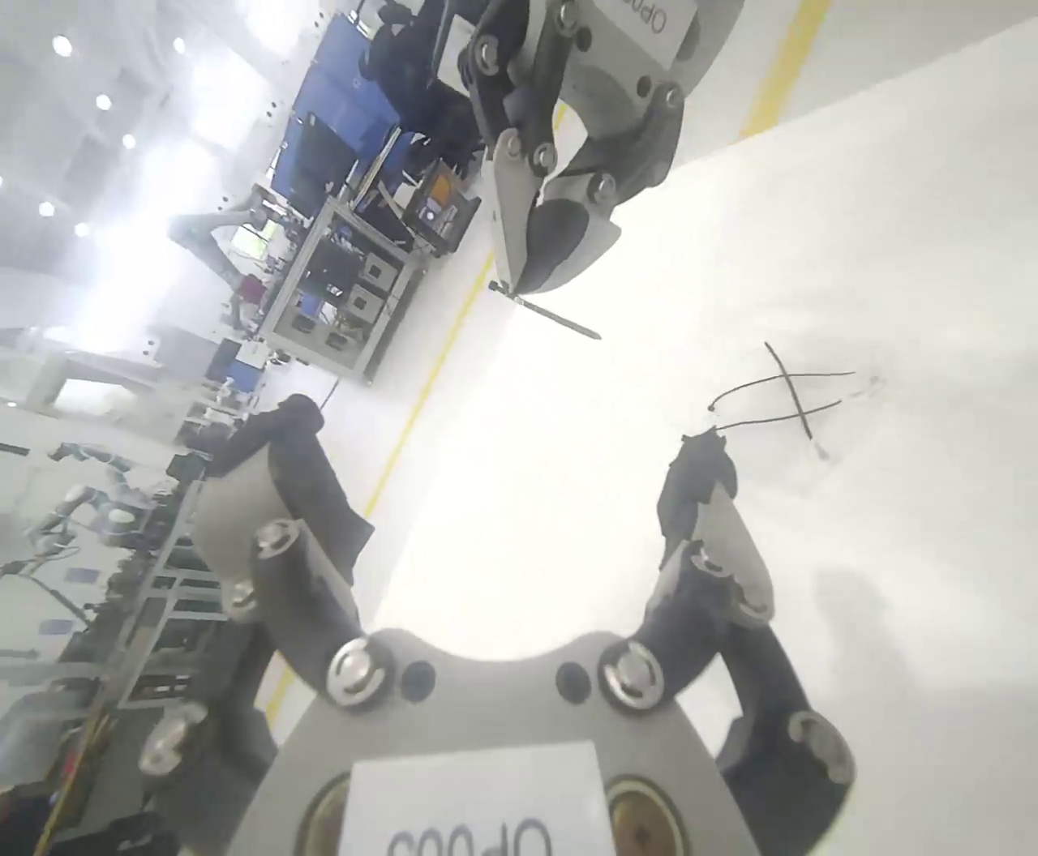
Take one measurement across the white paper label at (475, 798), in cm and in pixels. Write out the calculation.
Actual size: about 3.3 cm
Edges: (348, 798), (604, 798)
Apparent size = 604 - 348 = 256 px
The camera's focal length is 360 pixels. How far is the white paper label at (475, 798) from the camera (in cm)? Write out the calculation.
Depth = focal length * actual size / apparent size = 360 * 3.3 / 256 = 4.6 cm
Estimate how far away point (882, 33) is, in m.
1.037
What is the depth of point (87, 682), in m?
3.092
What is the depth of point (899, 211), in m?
0.264
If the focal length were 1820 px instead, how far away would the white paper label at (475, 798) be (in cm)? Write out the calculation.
Depth = focal length * actual size / apparent size = 1820 * 3.3 / 256 = 23.5 cm
